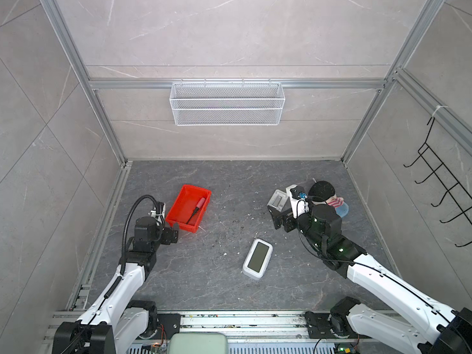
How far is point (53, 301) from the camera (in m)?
0.782
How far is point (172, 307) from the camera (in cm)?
79.1
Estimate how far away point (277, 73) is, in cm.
92.3
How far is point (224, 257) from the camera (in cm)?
90.3
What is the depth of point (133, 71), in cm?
90.9
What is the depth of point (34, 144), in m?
0.693
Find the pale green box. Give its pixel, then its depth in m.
(181, 345), 0.696 m
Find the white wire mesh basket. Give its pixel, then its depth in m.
(189, 107), 0.959 m
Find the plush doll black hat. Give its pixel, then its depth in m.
(321, 190), 1.000 m
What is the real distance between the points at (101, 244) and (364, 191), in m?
1.214
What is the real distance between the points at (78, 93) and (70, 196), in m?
0.400
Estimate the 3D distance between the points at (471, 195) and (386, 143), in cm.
38.4
